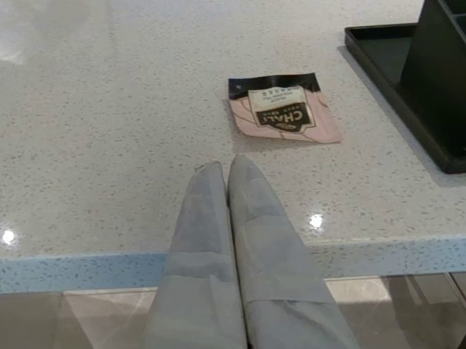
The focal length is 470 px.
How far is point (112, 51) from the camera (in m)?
0.53
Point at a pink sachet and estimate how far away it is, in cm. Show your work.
Position in the image: (279, 108)
Edges: (233, 113), (328, 107)
Size in pixels = √((328 − 233)² + (113 − 107)²) = 95 px
Actual size ≈ 8.7 cm
Distance = focal length × actual size / size in pixels = 470 × 8.7 / 95 = 43.0 cm
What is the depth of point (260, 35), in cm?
54.2
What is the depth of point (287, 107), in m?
0.43
